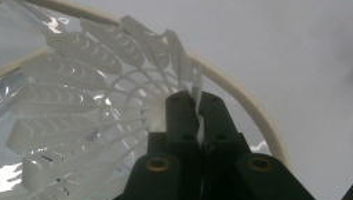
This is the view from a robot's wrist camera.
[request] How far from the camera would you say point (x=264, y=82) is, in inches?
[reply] 16.7 in
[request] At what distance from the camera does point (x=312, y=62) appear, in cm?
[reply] 46.8 cm
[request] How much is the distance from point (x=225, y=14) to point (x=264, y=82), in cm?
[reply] 11.3 cm
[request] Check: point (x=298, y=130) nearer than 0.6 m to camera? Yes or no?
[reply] yes
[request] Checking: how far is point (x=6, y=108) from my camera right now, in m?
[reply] 0.299 m
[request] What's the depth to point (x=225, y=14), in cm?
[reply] 44.0 cm
